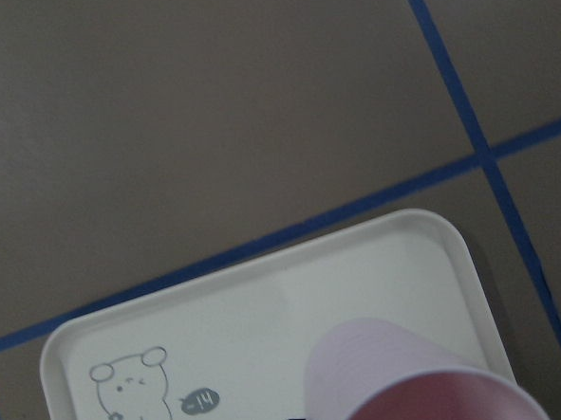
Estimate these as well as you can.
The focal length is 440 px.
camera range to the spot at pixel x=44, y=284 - 30.3 centimeters.
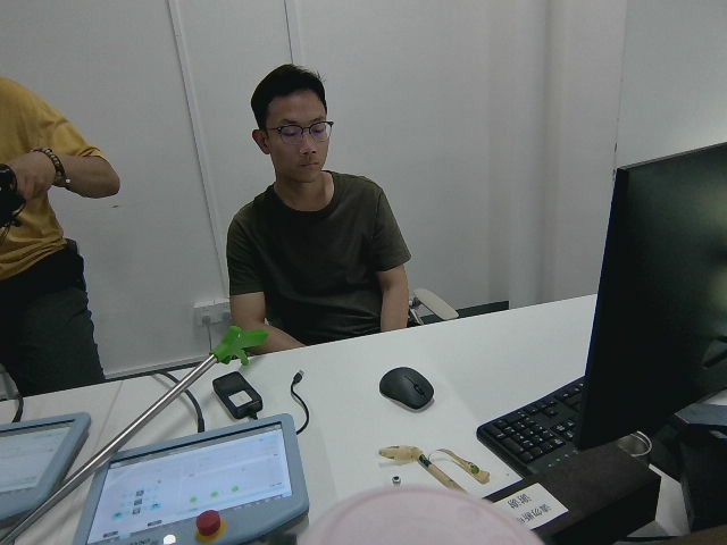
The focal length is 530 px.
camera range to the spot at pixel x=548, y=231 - 215.2 centimeters.
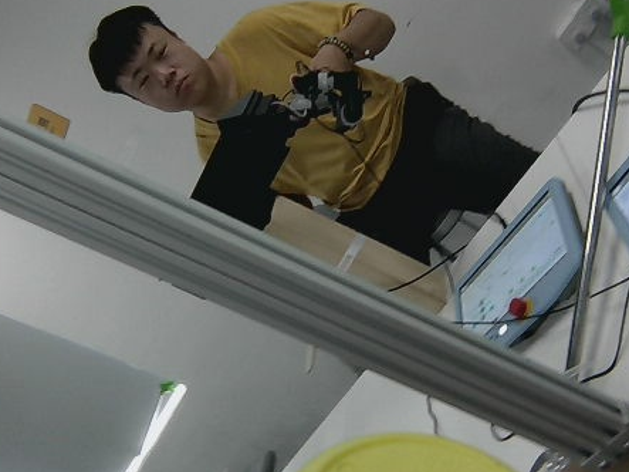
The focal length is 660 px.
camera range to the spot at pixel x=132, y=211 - 47.8 centimeters.
